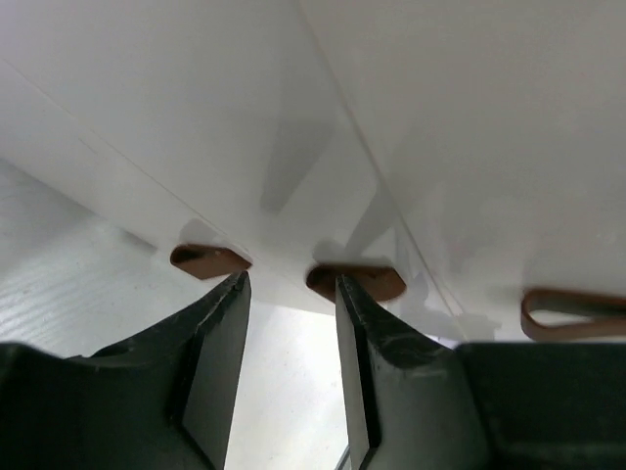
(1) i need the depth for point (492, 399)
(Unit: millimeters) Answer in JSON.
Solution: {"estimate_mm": 32}
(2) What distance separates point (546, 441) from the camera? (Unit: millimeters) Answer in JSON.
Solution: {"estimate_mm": 29}
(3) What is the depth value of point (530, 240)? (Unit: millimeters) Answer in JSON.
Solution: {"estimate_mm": 95}
